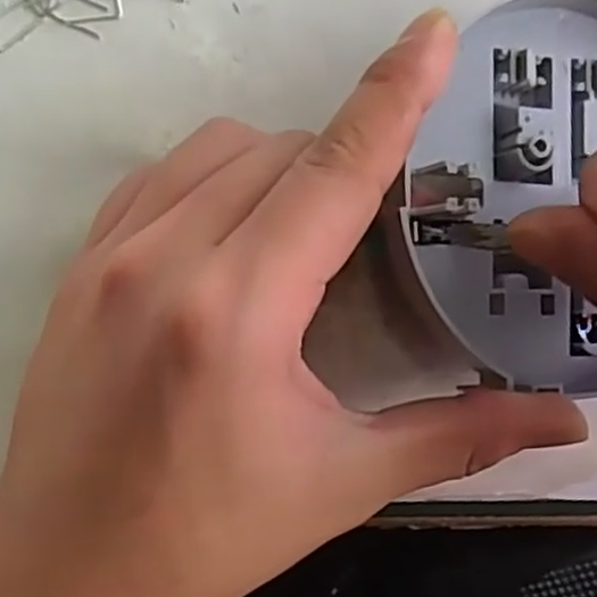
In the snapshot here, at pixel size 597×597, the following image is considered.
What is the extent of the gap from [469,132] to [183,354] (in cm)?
10.0

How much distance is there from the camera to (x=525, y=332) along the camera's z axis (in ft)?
0.693

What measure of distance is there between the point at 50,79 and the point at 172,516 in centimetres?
12.6

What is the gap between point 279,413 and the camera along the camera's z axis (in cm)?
16.6

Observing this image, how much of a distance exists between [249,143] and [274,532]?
90 millimetres

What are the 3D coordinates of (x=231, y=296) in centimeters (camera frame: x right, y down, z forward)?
(-1.3, 0.0, 15.6)

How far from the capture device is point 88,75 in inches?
8.71

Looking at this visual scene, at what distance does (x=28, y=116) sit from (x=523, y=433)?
15.6 centimetres

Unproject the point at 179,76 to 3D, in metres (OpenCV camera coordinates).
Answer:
(-0.033, -0.062, 0.223)

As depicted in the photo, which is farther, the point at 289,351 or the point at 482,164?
the point at 482,164

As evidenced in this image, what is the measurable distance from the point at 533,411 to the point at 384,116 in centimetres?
8.0

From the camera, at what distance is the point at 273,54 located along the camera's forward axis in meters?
0.226

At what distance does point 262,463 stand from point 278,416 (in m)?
0.011

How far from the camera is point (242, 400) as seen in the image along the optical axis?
160 mm

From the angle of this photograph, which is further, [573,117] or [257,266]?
[573,117]

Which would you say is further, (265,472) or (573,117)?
(573,117)

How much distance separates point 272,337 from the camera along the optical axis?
0.161m

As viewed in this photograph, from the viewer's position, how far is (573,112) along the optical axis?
0.706ft

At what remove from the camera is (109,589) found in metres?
0.173

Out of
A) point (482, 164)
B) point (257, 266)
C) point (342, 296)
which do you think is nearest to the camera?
point (257, 266)

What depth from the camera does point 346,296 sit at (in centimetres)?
23.1

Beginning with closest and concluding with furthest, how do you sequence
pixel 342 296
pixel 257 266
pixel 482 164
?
pixel 257 266
pixel 482 164
pixel 342 296

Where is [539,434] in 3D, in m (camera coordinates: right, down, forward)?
(0.059, 0.034, 0.193)
